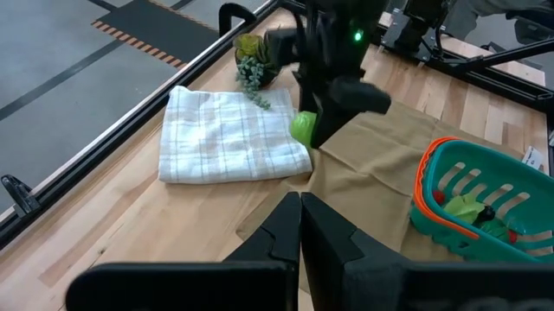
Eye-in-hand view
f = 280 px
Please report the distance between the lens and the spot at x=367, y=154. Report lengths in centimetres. Approximately 53.4cm.
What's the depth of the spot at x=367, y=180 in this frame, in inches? Approximately 19.6in.
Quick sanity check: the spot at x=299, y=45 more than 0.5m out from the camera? No.
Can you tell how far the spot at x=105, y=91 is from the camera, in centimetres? Approximately 167.8cm.
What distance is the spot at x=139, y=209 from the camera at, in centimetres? Approximately 42.8cm.
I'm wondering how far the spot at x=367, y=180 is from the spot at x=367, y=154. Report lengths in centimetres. Approximately 6.0cm.
